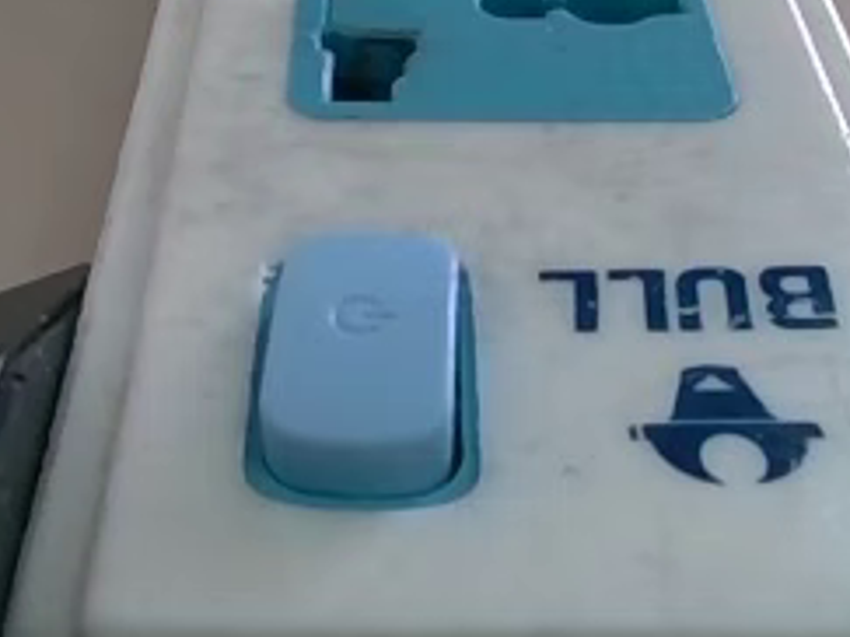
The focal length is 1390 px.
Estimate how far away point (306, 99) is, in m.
0.102
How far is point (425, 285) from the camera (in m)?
0.080
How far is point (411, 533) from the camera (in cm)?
7.1
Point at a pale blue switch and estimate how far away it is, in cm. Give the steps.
Position in the image: (362, 365)
Edge pixels: (257, 361), (470, 374)
Apparent span = sqrt((470 - 257)^2 + (374 - 361)^2) = 213 px
Physical span: about 1.2 cm
Depth = focal length * physical span / apparent span = 1390 * 1.2 / 213 = 7.8 cm
